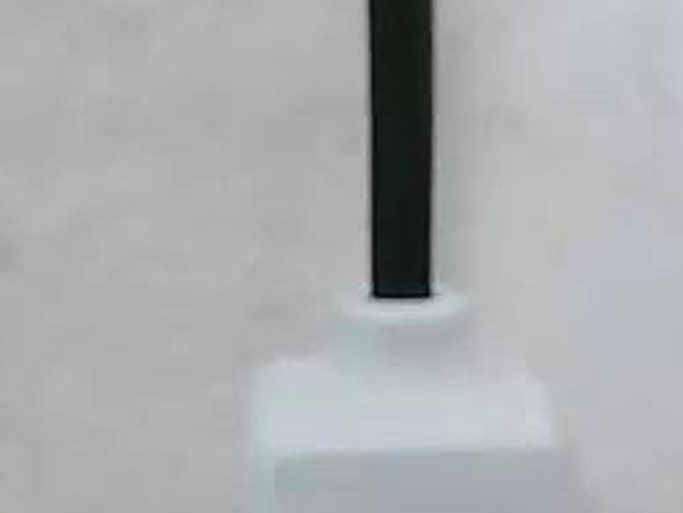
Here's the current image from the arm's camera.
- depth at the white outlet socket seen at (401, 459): 4.2 inches
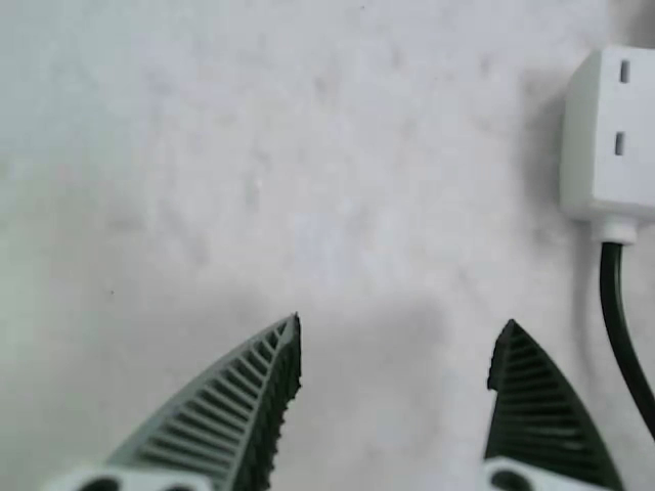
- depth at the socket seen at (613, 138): 5.0 inches
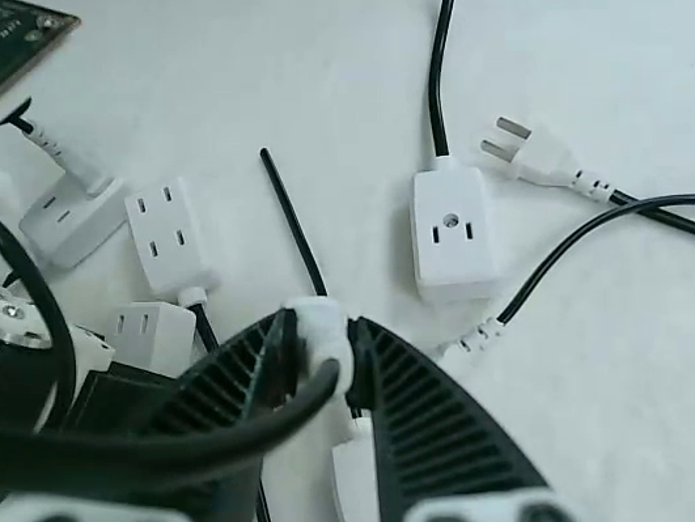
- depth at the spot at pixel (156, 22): 12.6 inches
